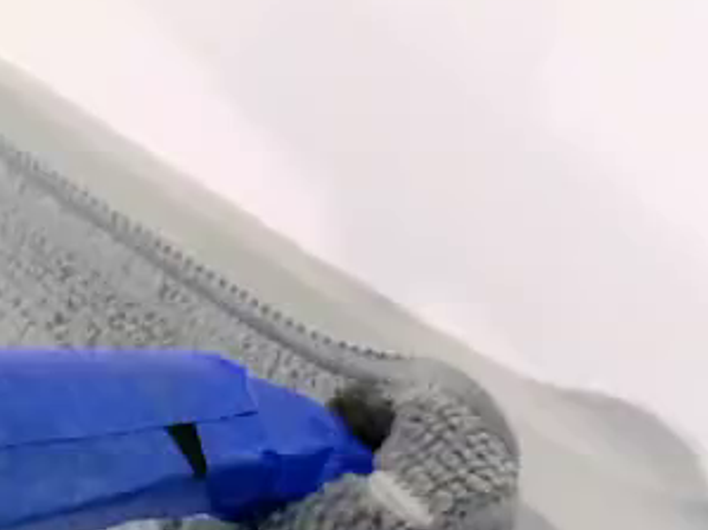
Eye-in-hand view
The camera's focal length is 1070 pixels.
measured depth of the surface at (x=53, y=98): 213 millimeters
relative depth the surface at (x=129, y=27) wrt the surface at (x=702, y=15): 61 millimeters
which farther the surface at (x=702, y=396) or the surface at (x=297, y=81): the surface at (x=297, y=81)
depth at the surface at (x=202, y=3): 187 millimeters
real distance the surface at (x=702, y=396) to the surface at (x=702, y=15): 52 millimeters
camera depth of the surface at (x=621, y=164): 148 millimeters
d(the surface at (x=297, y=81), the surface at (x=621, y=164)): 57 millimeters
